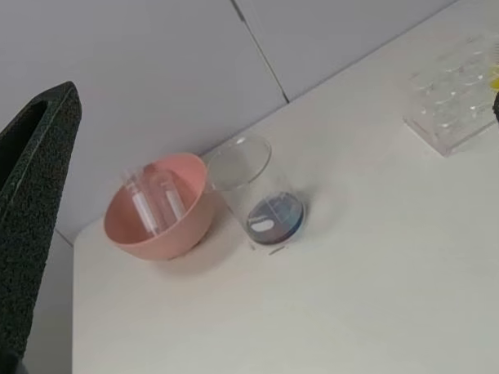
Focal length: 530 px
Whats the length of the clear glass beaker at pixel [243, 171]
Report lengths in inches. approx. 5.0 in
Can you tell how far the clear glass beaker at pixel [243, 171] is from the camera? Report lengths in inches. approx. 24.0 in
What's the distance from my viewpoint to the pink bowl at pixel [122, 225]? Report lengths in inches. approx. 26.4 in
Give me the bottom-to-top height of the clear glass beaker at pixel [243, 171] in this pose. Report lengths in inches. approx. 3.5 in
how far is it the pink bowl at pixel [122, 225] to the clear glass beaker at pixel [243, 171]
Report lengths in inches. approx. 7.2 in
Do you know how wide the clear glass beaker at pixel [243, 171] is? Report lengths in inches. approx. 2.8 in
